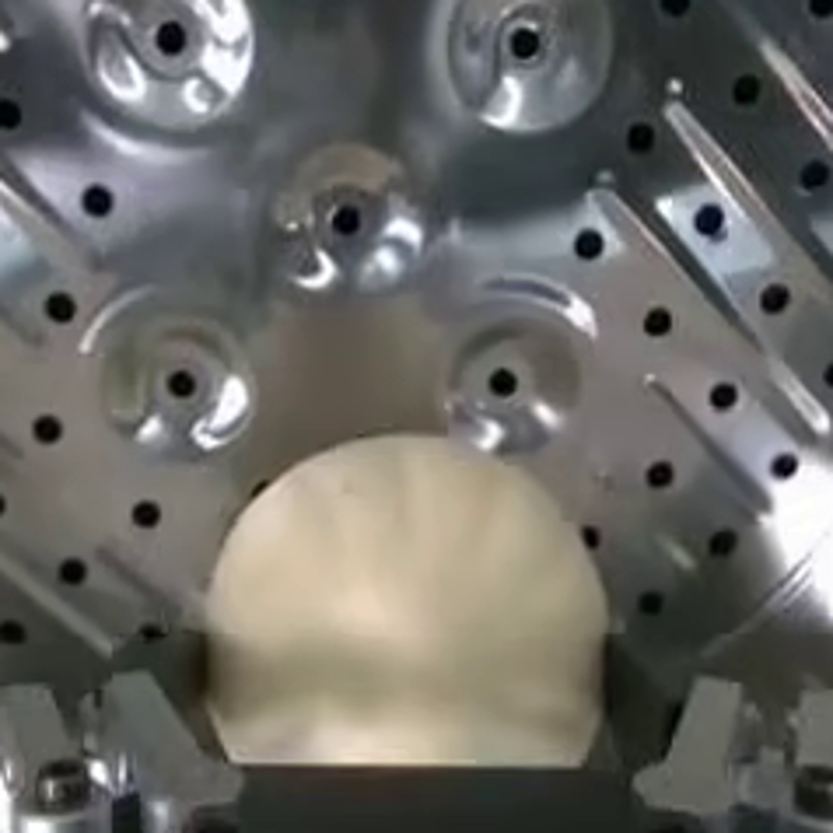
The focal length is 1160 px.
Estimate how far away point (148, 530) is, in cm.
27.2
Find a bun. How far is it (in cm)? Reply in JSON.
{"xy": [400, 603], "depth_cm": 24.0}
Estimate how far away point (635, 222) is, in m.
0.25
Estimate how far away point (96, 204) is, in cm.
24.6
